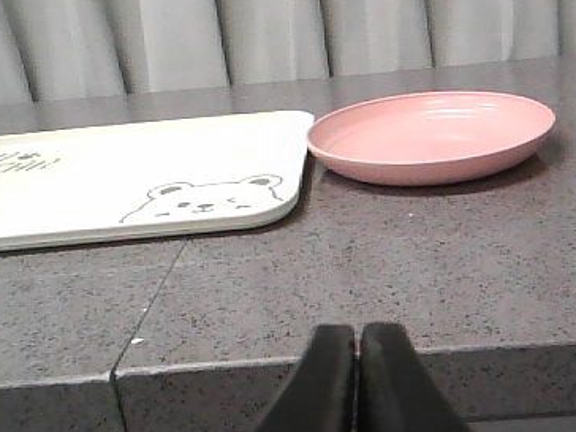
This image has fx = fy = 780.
Looking at this photo, what's the depth of the spot at 255,242?
Answer:
About 51.4 centimetres.
Is the distance from the camera to the spot at 304,326 greater than the distance to the spot at 353,30?
Answer:
No.
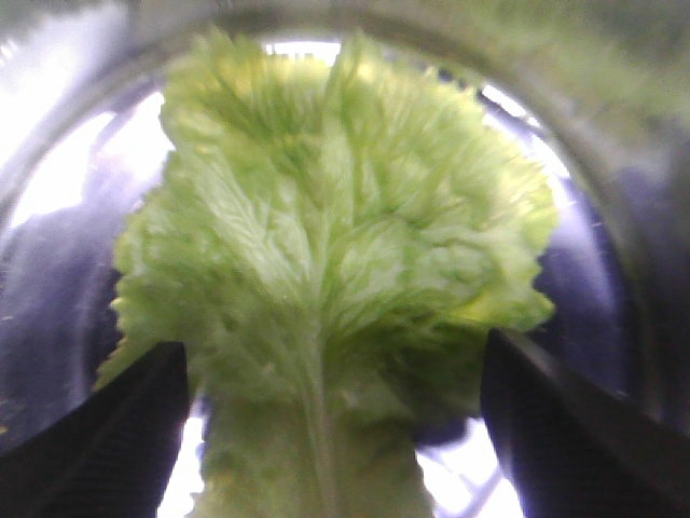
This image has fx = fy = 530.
Looking at this photo, what's the depth of the crinkly light-green lettuce leaf at 345,216?
Answer:
About 11.8 centimetres.
Is the distance from the camera to the spot at 237,285 greater than the distance to the spot at 33,204?
Answer:
No.
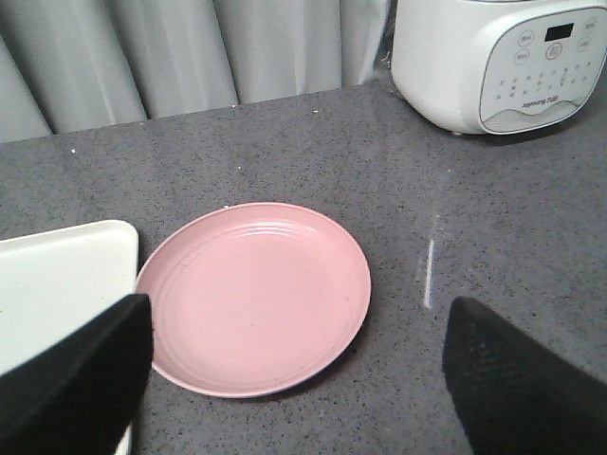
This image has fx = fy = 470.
Looking at this photo, what's the depth of the white rice cooker at 494,61?
Answer:
About 47.6 centimetres.
Is the distance from the camera to the spot at 332,146 greater than the distance to the spot at 224,412?
Answer:
Yes.
